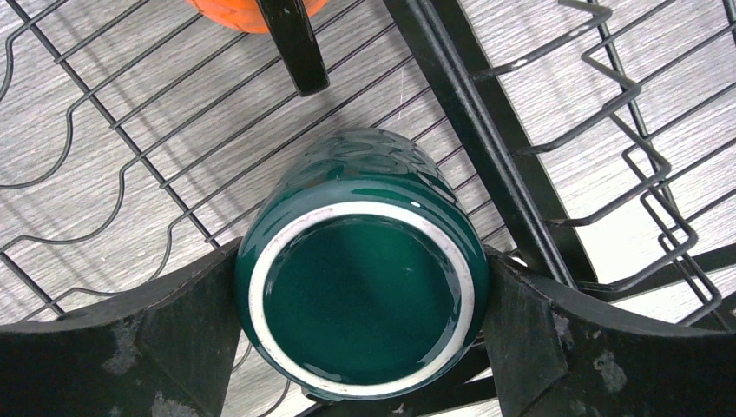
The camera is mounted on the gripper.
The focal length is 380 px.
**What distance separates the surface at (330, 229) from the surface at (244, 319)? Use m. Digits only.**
0.041

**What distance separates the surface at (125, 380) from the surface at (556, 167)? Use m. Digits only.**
0.240

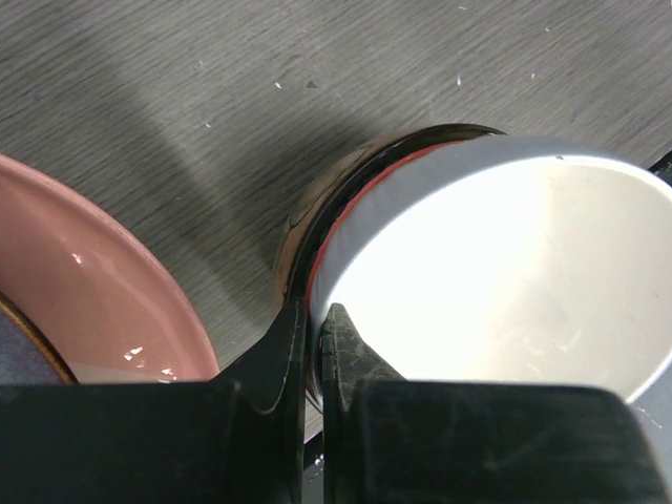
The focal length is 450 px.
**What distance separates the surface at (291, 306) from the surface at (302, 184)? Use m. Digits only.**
0.092

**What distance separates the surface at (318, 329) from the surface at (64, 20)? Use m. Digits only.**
0.139

